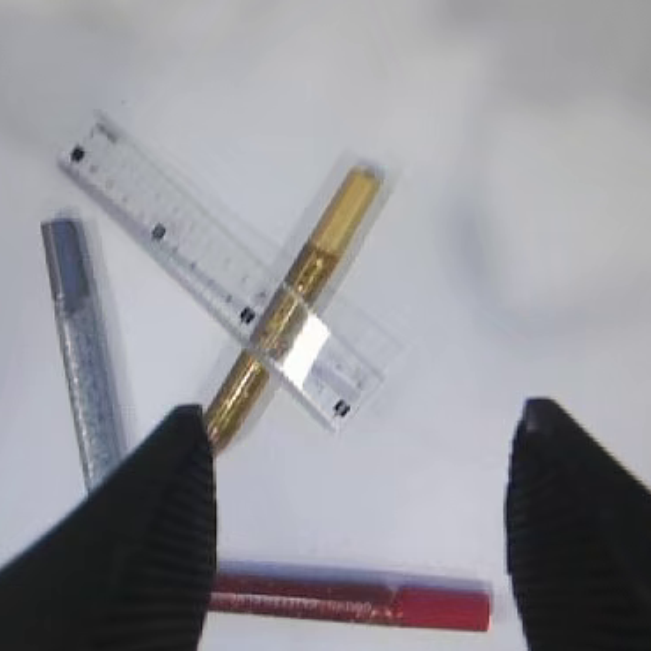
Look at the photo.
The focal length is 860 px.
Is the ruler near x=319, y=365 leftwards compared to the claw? yes
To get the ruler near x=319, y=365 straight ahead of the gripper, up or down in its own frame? down
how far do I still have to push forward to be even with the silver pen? 7.9 inches
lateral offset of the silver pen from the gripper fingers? left by 4.1 inches
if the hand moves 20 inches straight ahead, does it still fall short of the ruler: no
